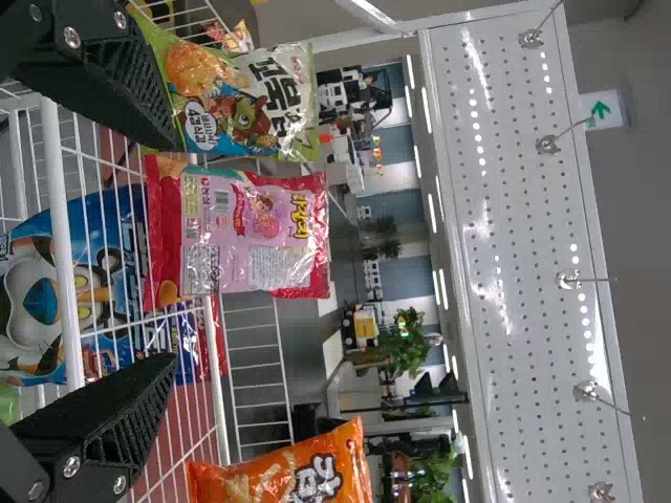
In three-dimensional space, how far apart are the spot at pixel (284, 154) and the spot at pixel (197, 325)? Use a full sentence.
The distance from the spot at pixel (284, 154) to the spot at pixel (197, 325) is 26 centimeters.

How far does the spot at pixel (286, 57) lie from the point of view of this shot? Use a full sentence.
The spot at pixel (286, 57) has a depth from the camera of 53 centimeters.

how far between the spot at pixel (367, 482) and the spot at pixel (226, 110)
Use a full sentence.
The spot at pixel (367, 482) and the spot at pixel (226, 110) sit about 52 centimeters from each other.

